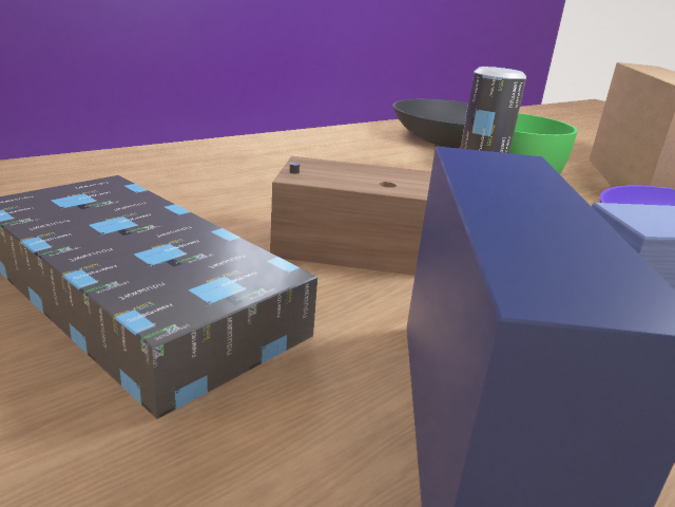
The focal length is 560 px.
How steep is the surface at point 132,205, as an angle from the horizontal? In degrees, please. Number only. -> 0
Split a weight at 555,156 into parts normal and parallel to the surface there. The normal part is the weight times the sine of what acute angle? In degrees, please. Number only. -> 6
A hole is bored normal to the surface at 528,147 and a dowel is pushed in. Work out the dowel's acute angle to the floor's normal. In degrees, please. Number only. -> 87
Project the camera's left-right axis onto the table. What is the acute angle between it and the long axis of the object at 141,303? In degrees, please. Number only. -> 42
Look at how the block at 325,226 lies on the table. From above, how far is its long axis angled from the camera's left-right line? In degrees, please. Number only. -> 7
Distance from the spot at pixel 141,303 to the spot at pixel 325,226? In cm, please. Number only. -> 17.4
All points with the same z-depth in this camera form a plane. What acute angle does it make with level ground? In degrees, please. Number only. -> 65
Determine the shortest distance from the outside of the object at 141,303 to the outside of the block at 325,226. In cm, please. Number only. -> 5.4
